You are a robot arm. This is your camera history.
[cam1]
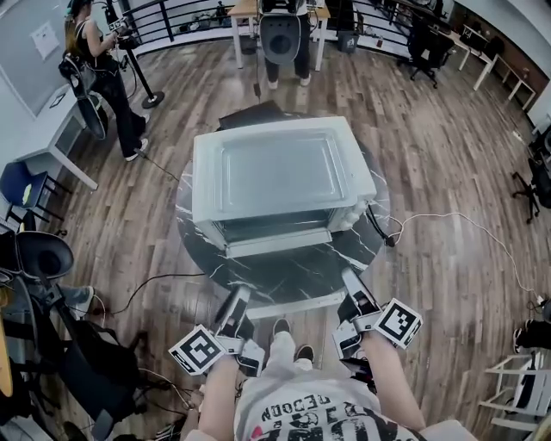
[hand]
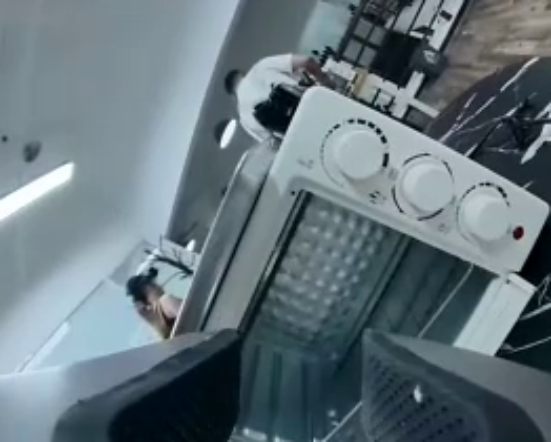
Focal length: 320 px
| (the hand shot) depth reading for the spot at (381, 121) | 220 millimeters |
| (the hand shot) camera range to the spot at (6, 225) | 2630 millimeters |
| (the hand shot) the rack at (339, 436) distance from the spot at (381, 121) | 413 millimeters |
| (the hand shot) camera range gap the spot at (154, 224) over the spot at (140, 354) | 4067 millimeters |
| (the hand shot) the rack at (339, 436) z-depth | 397 millimeters |
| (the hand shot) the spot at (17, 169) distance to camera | 2816 millimeters |
